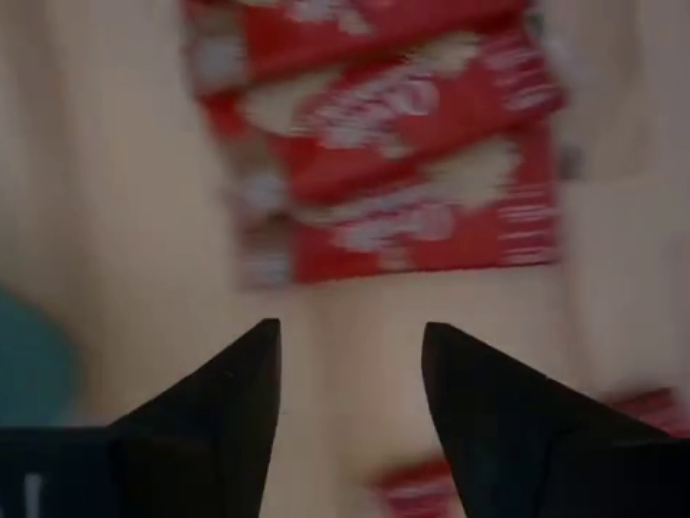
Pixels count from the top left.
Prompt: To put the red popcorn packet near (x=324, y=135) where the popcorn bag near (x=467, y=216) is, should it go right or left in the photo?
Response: right

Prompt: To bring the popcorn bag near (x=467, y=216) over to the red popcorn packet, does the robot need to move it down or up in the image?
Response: up

